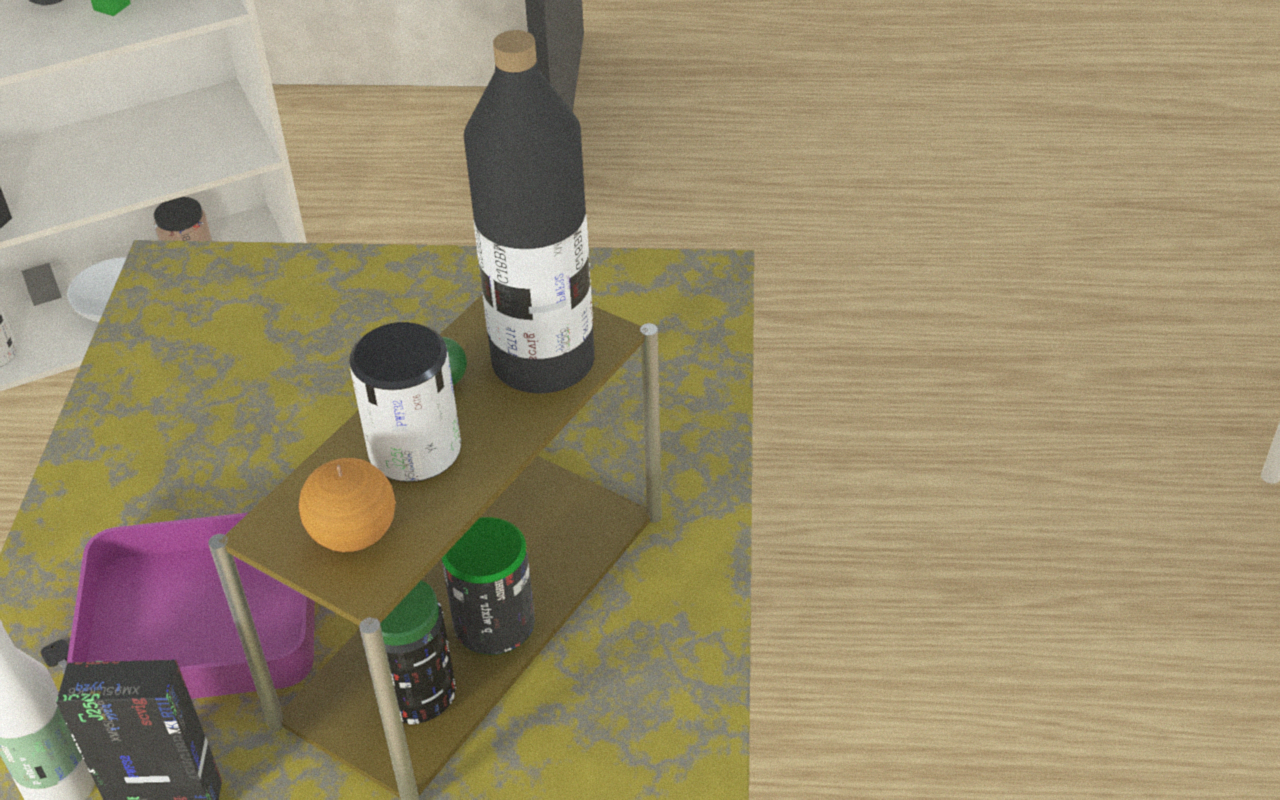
Query: How far back from the lens is the key near 56,654? I need it in feet.
Result: 4.9
Query: Estimate depth: the box near 138,730. I need it in feet.
Result: 4.2
Query: What's the z-distance of the bottle near 530,224 from the camera? I need it in feet.
Result: 4.0
Query: is the camera less than 6.3 ft away from the jar near 419,655
Result: yep
Query: Can you tell how far the spot at pixel 327,516 is from the camera? I need it in feet.
Result: 3.9
